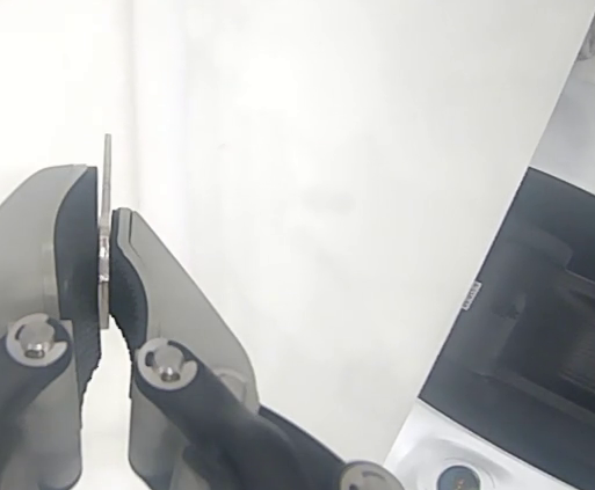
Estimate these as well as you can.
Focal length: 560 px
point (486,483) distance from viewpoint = 71.8 centimetres.
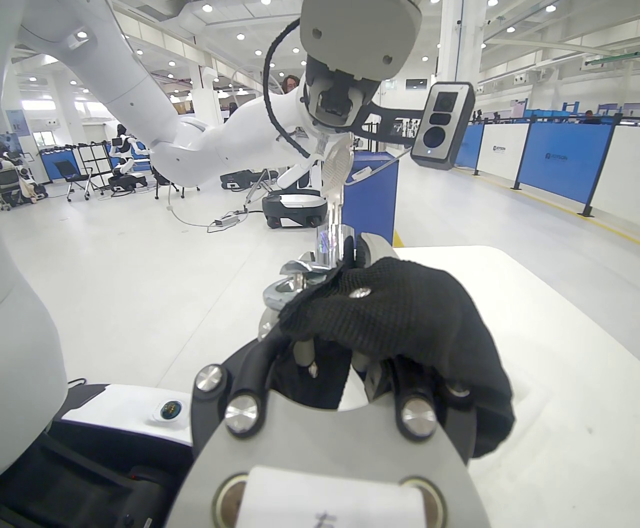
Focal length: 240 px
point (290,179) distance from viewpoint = 245.8 centimetres.
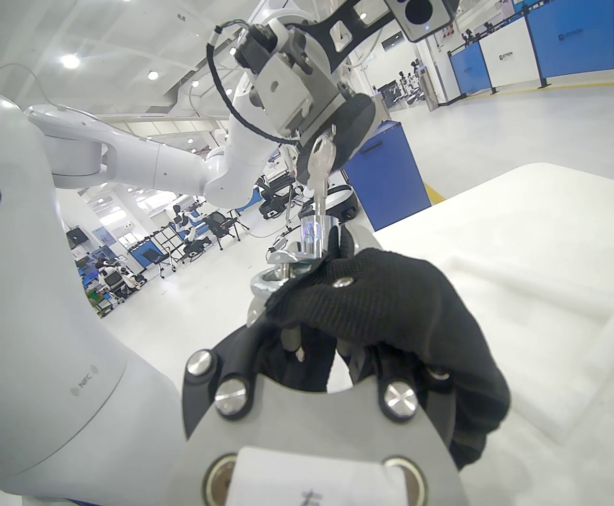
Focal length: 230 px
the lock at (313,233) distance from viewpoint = 10.5 centimetres.
